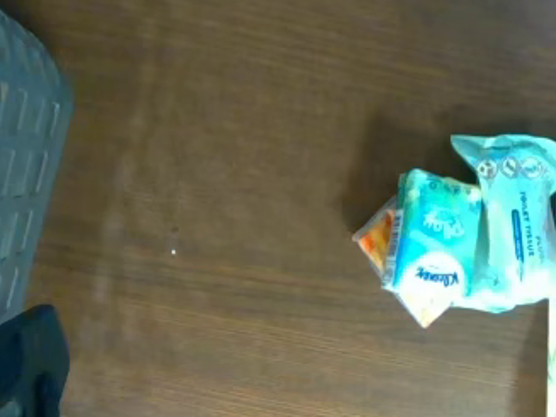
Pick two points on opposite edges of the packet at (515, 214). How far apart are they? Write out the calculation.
Actual span ≈ 10.8 cm
Edges: (513, 135), (518, 303)
Span in the image = √((518 − 513)² + (303 − 135)²) = 168 px
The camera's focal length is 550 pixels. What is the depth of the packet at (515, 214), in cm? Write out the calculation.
Depth = focal length × actual span ÷ span in the image = 550 × 10.8 ÷ 168 = 35.4 cm
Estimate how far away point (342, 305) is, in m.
0.383
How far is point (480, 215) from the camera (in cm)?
34.8
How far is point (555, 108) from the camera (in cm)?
39.8
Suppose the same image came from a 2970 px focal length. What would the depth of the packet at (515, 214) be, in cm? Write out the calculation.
Depth = focal length × actual span ÷ span in the image = 2970 × 10.8 ÷ 168 = 190.9 cm
